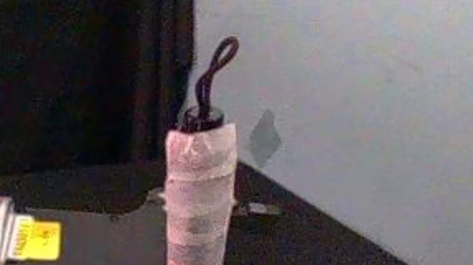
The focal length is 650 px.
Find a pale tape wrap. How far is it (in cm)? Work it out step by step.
Location: (203, 158)
Edge pixels: (165, 195), (232, 198)
Size in pixels = √((232 − 165)² + (198 − 195)²) = 67 px
Physical size ≈ 1.3 cm
Distance = focal length × physical size / size in pixels = 650 × 1.3 / 67 = 12.6 cm
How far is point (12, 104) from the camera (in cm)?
91.6
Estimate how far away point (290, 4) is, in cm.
73.1
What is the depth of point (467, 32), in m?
0.529
